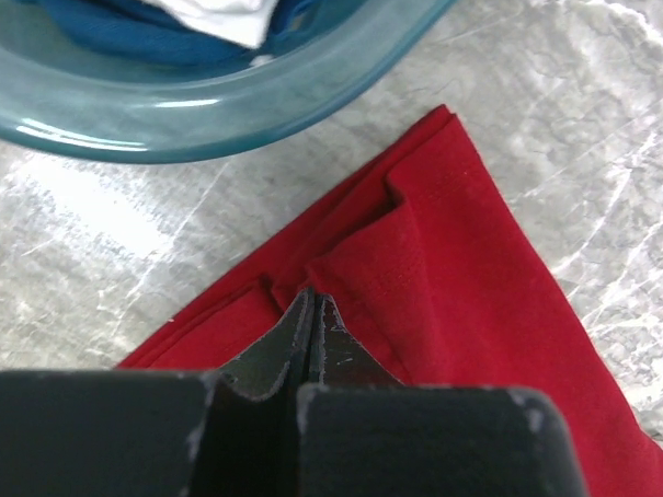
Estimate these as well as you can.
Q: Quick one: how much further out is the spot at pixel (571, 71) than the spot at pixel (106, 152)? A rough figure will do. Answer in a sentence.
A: Measured from the camera, the spot at pixel (571, 71) sits behind the spot at pixel (106, 152) by 0.10 m.
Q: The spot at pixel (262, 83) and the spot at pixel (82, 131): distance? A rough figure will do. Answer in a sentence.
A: The actual distance between the spot at pixel (262, 83) and the spot at pixel (82, 131) is close to 0.04 m.
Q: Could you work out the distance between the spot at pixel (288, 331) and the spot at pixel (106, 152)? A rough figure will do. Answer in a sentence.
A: The actual distance between the spot at pixel (288, 331) and the spot at pixel (106, 152) is close to 0.06 m.
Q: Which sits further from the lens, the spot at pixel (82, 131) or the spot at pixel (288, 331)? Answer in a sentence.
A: Between the spot at pixel (288, 331) and the spot at pixel (82, 131), the more distant from the lens is the spot at pixel (288, 331).
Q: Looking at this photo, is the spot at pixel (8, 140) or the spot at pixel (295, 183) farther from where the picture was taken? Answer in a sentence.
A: In terms of distance to the camera, between the spot at pixel (8, 140) and the spot at pixel (295, 183) the larger belongs to the spot at pixel (295, 183).
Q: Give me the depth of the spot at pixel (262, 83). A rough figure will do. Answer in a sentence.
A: The camera sees the spot at pixel (262, 83) at a depth of 0.09 m.
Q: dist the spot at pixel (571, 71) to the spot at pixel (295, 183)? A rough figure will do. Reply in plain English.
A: Straight-line distance, the spot at pixel (571, 71) to the spot at pixel (295, 183): 0.13 m.
